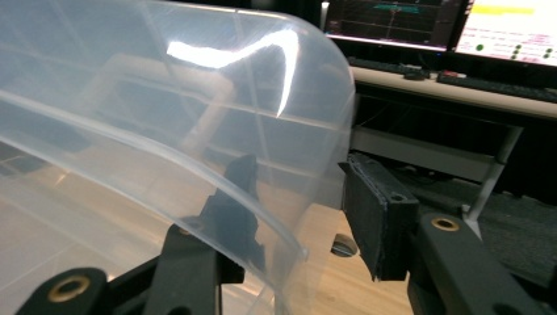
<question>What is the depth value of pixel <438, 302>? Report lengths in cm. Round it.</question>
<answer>6</answer>
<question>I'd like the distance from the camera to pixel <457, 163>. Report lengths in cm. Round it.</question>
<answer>152</answer>
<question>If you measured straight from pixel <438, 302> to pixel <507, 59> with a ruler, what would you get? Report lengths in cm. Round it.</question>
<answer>165</answer>
